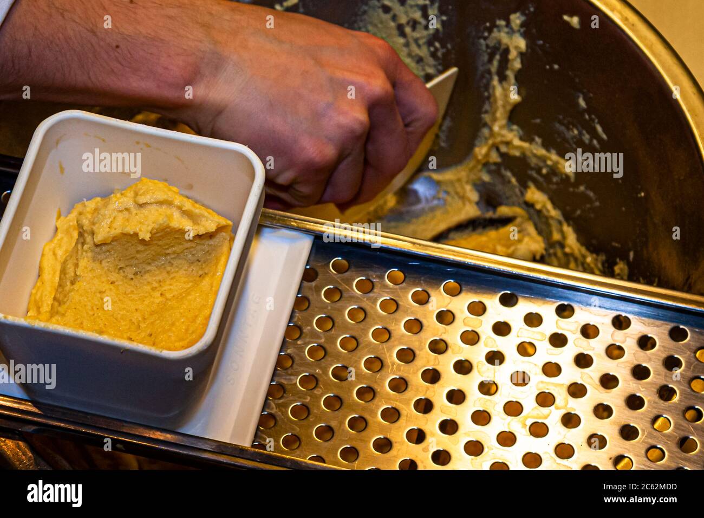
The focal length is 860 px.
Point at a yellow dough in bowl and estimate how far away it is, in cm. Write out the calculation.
Position in the image: (134, 267)
Edge pixels: (32, 291), (230, 246)
Apparent size = √((230 − 32)² + (291 − 246)²) = 203 px
Physical size ≈ 7.5 cm
Distance = focal length × physical size ÷ apparent size = 860 × 7.5 ÷ 203 = 31.8 cm
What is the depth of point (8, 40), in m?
0.334
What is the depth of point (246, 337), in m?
0.343
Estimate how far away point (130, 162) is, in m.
0.324
